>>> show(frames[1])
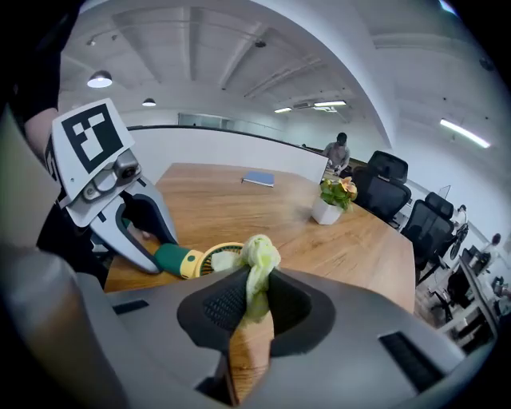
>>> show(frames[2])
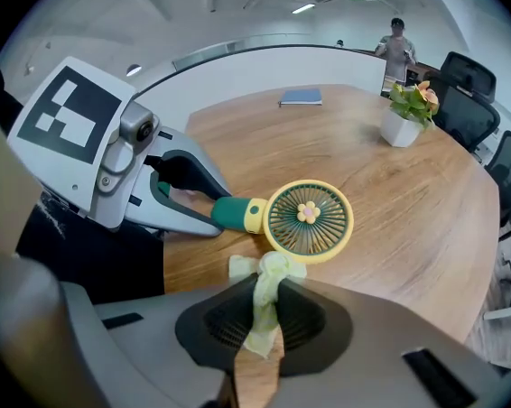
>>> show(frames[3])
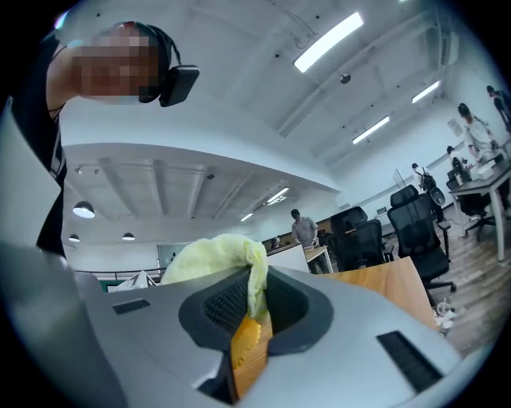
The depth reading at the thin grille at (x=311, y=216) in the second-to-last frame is 10.6 centimetres.
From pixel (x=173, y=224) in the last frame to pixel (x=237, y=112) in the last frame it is 551.8 centimetres.
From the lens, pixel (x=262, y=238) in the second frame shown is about 15.0 centimetres away.
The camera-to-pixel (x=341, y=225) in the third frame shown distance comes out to 93.5 centimetres.
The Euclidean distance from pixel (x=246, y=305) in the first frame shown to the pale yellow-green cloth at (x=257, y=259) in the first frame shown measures 4.4 centimetres.
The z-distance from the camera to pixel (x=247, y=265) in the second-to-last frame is 12.0 centimetres.
